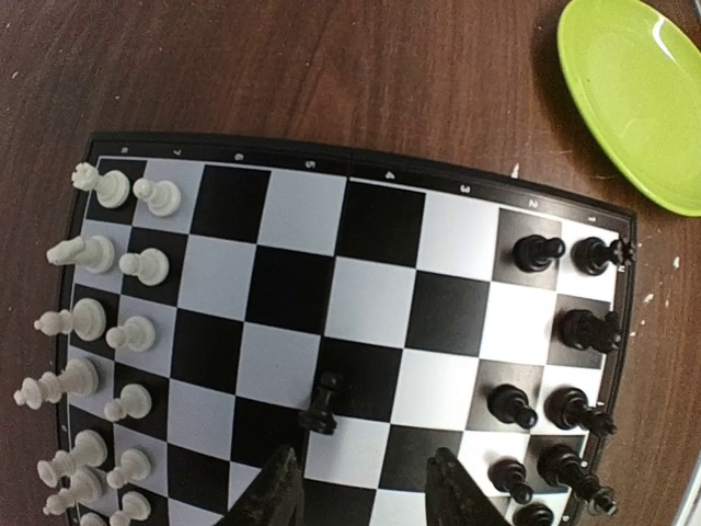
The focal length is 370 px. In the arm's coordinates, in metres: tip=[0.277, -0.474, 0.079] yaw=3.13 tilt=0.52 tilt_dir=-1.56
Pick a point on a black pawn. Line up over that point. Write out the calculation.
Black pawn: at (507, 402)
Where the gripper would land: (366, 417)
Gap right in the picture ≈ 0.056 m
Gap up in the picture ≈ 0.006 m
Picture right, in the arm's axes = (cos(yaw), sin(yaw)) = (cos(3.13), sin(3.13)) = (-1.000, 0.012)
Picture up, in the arm's axes = (-sin(yaw), cos(yaw)) = (-0.012, -1.000)
Move = gap right · picture right + gap up · picture up = 0.056 · (-1.000, 0.012) + 0.006 · (-0.012, -1.000) = (-0.056, -0.005) m
Goal = tip + move = (0.277, -0.474) + (-0.056, -0.005) = (0.221, -0.479) m
Length of the move = √((-0.056)² + (-0.005)²) = 0.056 m
Already lined up (within 0.02 m)? 0.056 ≥ 0.02, so no
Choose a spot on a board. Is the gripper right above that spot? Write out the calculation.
Board: at (362, 265)
Where the gripper would land: (366, 417)
Gap right in the picture ≈ -0.003 m
Gap up in the picture ≈ 0.060 m
Picture right, in the arm's axes = (cos(yaw), sin(yaw)) = (cos(3.13), sin(3.13)) = (-1.000, 0.012)
Picture up, in the arm's axes = (-sin(yaw), cos(yaw)) = (-0.012, -1.000)
Move = gap right · picture right + gap up · picture up = -0.003 · (-1.000, 0.012) + 0.060 · (-0.012, -1.000) = (0.002, -0.060) m
Goal = tip + move = (0.277, -0.474) + (0.002, -0.060) = (0.279, -0.534) m
Length of the move = √(0.002² + (-0.060)²) = 0.060 m
Lined up (within 0.02 m)? 0.060 ≥ 0.02, so no
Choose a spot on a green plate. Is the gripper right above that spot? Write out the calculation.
Green plate: at (631, 66)
Where the gripper would land: (366, 417)
Gap right in the picture ≈ 0.165 m
Gap up in the picture ≈ 0.188 m
Picture right, in the arm's axes = (cos(yaw), sin(yaw)) = (cos(3.13), sin(3.13)) = (-1.000, 0.012)
Picture up, in the arm's axes = (-sin(yaw), cos(yaw)) = (-0.012, -1.000)
Move = gap right · picture right + gap up · picture up = 0.165 · (-1.000, 0.012) + 0.188 · (-0.012, -1.000) = (-0.167, -0.186) m
Goal = tip + move = (0.277, -0.474) + (-0.167, -0.186) = (0.110, -0.660) m
Length of the move = √((-0.167)² + (-0.186)²) = 0.250 m
Lined up (within 0.02 m)? 0.250 ≥ 0.02, so no
